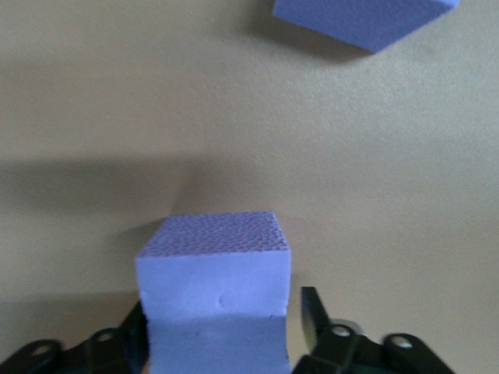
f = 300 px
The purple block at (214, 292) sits 5.2 centimeters from the gripper's fingertips.
